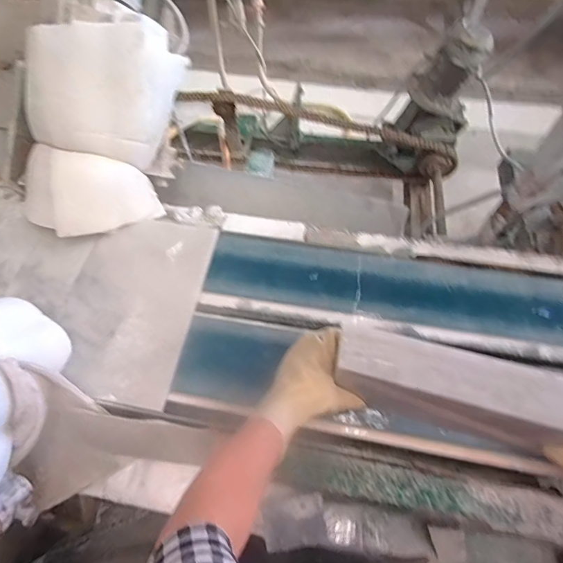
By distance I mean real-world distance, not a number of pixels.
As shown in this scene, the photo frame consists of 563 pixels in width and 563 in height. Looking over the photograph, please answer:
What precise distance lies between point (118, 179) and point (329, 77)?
191.0cm

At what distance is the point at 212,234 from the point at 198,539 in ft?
1.558

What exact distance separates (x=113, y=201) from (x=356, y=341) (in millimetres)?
452

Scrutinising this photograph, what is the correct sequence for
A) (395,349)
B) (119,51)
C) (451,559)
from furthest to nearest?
(451,559)
(119,51)
(395,349)

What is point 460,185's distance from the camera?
177.0 centimetres

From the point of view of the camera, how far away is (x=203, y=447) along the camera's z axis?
0.528 meters

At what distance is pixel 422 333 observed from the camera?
606 millimetres

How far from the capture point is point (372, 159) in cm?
165.8

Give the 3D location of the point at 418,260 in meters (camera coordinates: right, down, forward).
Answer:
(0.222, -0.035, 0.661)

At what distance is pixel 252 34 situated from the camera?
174.0cm

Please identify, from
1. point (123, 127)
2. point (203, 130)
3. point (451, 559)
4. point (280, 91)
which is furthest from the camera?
point (280, 91)

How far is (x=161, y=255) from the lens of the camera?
661 millimetres

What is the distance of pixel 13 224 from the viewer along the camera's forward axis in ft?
2.159

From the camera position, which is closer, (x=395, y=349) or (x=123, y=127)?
(x=395, y=349)

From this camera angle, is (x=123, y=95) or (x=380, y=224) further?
(x=380, y=224)

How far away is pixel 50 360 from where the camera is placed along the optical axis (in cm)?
53.1

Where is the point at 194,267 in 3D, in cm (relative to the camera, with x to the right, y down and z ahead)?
(-14.3, -2.3, 65.0)

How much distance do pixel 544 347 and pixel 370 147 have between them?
1222 millimetres

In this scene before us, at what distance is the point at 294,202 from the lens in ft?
2.702

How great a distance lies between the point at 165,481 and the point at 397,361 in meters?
0.347

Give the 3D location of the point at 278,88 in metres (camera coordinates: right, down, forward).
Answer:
(-0.018, -0.967, 1.951)

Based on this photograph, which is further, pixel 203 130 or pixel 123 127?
pixel 203 130

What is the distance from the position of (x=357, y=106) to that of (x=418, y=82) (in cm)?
94.8
